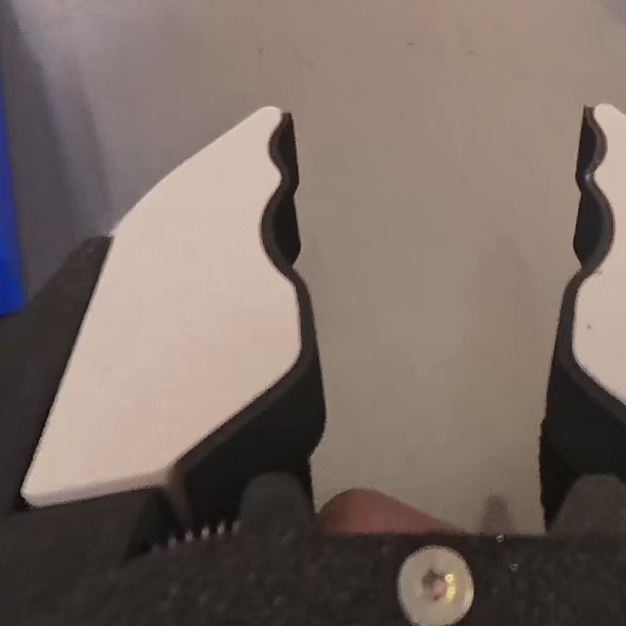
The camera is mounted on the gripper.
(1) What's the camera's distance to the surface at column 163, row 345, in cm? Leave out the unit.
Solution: 8.2
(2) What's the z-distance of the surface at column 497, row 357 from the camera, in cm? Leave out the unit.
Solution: 21.2
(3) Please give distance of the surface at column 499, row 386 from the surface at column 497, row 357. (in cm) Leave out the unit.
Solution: 1.0
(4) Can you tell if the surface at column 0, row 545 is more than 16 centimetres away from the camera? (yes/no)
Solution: no
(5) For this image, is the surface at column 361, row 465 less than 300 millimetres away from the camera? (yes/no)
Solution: yes
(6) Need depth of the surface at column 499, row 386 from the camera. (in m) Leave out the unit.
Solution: 0.206
